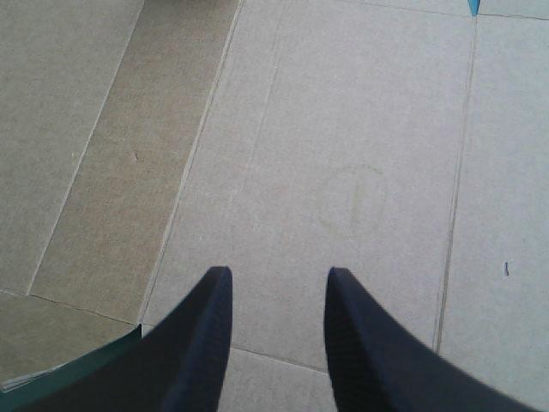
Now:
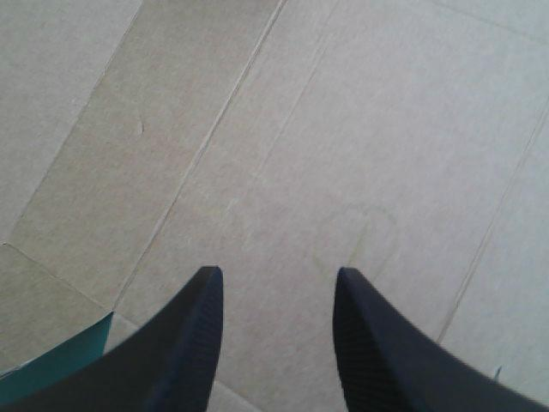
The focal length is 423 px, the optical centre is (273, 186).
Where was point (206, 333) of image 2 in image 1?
on the gripper
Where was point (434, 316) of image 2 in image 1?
hidden
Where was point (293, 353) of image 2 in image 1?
out of view
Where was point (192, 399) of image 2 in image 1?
on the gripper
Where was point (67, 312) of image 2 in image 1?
hidden
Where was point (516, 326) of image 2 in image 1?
hidden
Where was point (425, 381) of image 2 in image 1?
on the gripper
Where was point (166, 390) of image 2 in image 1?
on the gripper
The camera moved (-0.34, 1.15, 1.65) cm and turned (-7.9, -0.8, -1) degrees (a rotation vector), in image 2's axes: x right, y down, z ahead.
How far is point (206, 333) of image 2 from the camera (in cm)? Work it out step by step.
Match in image 1: it moves with the camera, so can't triangulate
Depth by eye ~ 9.8 cm
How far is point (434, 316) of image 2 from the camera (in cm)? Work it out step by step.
Match in image 1: hidden, so can't triangulate
Depth by eye ~ 24.8 cm
